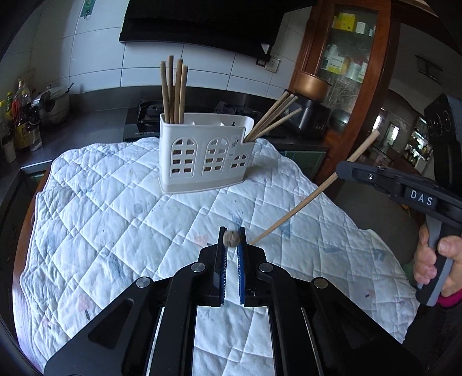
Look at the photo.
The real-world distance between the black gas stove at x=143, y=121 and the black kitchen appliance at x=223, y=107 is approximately 44 centimetres.
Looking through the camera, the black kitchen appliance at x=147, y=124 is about 63 centimetres away.
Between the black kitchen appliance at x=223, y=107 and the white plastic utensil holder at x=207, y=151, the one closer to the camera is the white plastic utensil holder.
